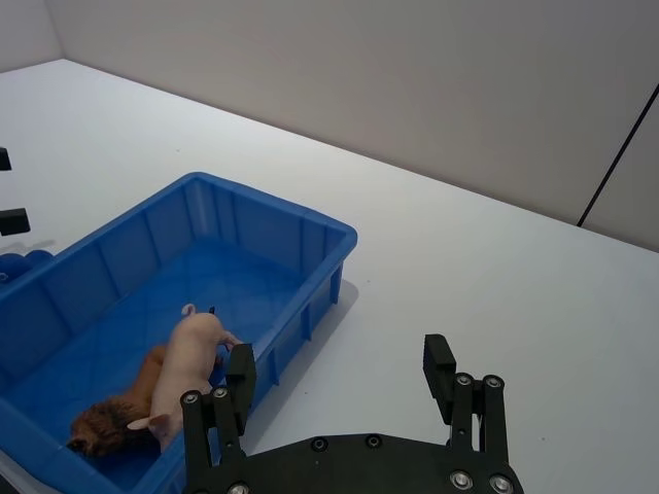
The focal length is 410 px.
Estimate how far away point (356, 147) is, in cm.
58.8
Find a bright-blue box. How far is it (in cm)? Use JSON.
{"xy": [228, 246], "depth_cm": 41.2}
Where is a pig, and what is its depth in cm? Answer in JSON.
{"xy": [191, 357], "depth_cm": 26.0}
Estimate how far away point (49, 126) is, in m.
0.59
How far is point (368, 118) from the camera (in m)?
0.55
